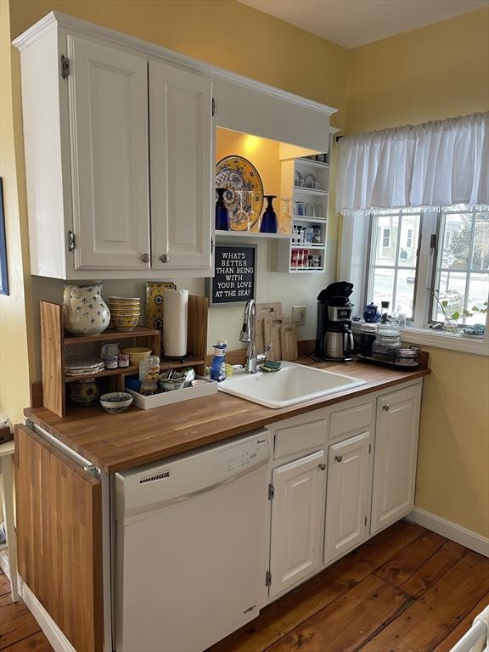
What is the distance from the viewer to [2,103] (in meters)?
1.89

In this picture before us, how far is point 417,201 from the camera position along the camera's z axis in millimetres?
2658

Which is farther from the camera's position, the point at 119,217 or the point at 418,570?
the point at 418,570

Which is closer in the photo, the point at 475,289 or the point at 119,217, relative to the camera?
the point at 119,217

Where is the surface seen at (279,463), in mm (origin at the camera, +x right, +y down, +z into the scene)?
(140, 546, 1997)

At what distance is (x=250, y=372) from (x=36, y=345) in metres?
1.03

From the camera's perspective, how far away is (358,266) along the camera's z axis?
3156 mm

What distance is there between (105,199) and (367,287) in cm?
189

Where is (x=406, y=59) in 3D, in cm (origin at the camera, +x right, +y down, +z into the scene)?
(88, -146, 274)

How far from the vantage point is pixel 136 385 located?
2.04 metres

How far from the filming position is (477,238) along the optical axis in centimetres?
261

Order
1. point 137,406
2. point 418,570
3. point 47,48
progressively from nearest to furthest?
point 47,48
point 137,406
point 418,570

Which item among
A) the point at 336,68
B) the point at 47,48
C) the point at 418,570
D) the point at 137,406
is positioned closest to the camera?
the point at 47,48

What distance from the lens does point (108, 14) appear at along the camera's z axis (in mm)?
2002

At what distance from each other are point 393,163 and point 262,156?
725 millimetres

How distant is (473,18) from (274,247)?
4.85 feet

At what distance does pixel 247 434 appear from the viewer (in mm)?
1857

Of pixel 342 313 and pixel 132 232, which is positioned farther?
pixel 342 313

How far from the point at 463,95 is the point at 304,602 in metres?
2.55

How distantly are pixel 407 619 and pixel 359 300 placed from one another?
1752 millimetres

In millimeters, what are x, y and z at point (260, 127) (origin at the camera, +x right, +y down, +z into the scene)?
(72, -905, 2289)

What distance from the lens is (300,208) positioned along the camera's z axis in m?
2.82

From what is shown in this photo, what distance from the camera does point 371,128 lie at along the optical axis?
9.59ft
